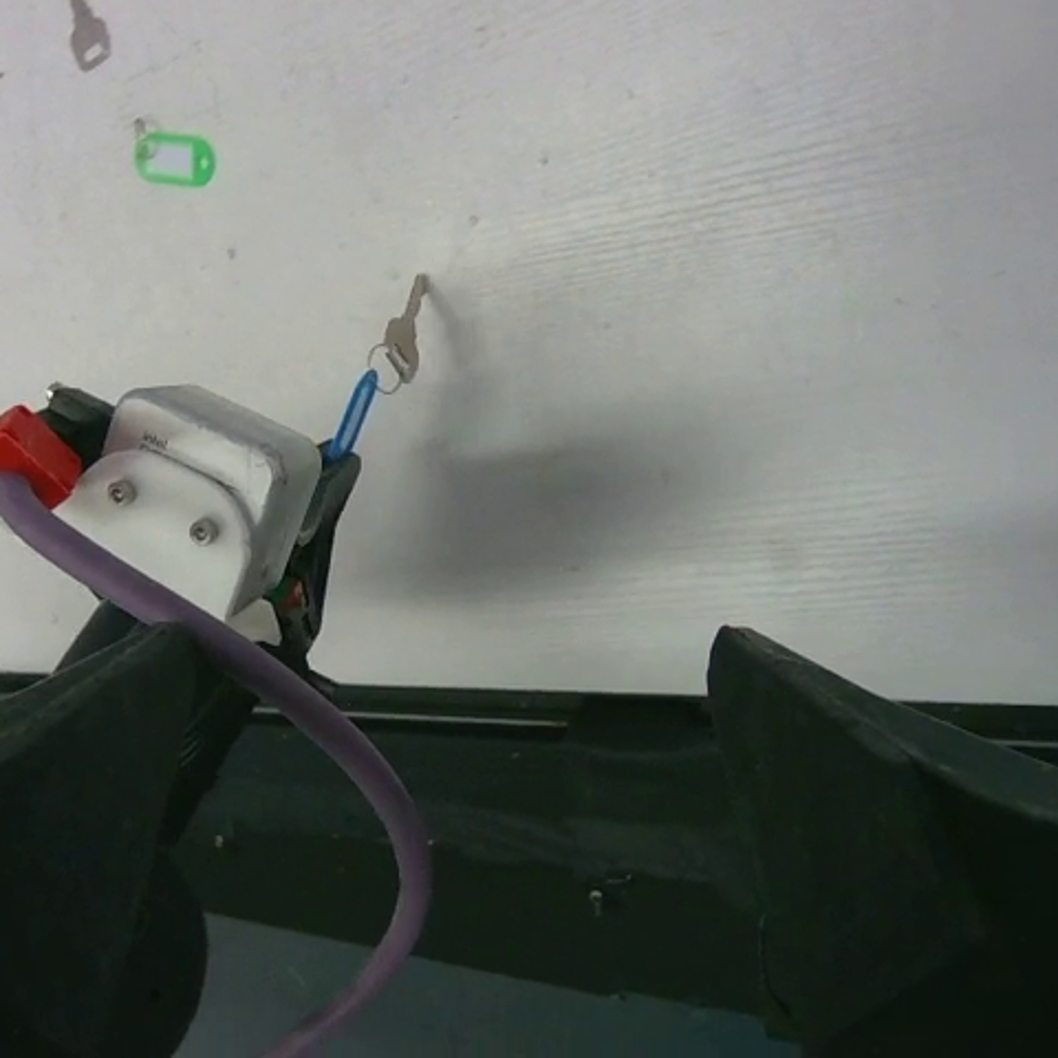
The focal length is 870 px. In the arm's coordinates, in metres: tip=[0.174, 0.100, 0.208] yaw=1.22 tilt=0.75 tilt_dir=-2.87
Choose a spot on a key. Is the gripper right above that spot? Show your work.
Key: at (91, 34)
Going straight down, the gripper lands at: (723, 440)
Offset right in the picture ≈ -0.322 m
Offset up in the picture ≈ 0.174 m
Picture right, in the arm's axes = (cos(yaw), sin(yaw)) = (cos(1.22), sin(1.22)) = (0.344, 0.939)
Picture up, in the arm's axes = (-sin(yaw), cos(yaw)) = (-0.939, 0.344)
Move = offset right * picture right + offset up * picture up = -0.322 * (0.344, 0.939) + 0.174 * (-0.939, 0.344) = (-0.274, -0.243) m
Goal = tip + move = (0.174, 0.100) + (-0.274, -0.243) = (-0.100, -0.143) m
Length of the move = sqrt((-0.274)^2 + (-0.243)^2) = 0.366 m
Lined up (within 0.02 m)? 0.366 >= 0.02, so no
